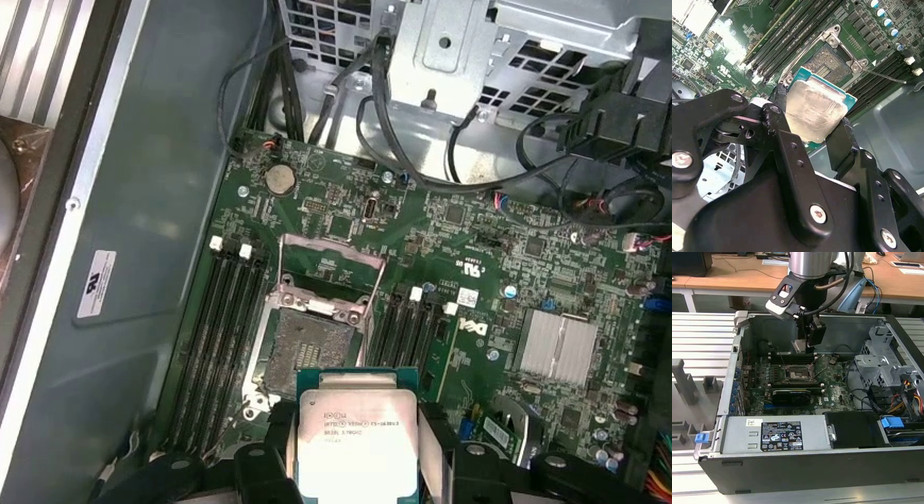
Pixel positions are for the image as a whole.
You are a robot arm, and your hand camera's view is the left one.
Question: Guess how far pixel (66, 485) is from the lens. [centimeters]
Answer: 20.4 centimeters.

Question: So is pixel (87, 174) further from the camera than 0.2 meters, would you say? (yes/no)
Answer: No.

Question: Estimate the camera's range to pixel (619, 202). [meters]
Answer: 0.288 meters.

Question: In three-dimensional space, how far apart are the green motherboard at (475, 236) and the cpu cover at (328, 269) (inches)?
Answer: 4.1 inches.

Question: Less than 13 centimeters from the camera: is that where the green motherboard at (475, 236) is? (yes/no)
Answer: No.

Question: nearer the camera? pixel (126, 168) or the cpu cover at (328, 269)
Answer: Pixel (126, 168).

